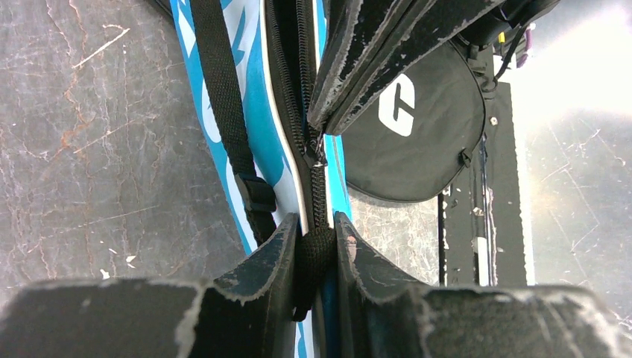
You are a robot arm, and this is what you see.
Need depth of the surface at (514, 268) from the camera. Use m. Answer: That's 0.399 m.
Distance of the surface at (443, 33) from the lens, in m? Answer: Its depth is about 0.077 m.
Which is the more distant of the surface at (236, 79) and the surface at (114, 196)? Answer: Probably the surface at (114, 196).
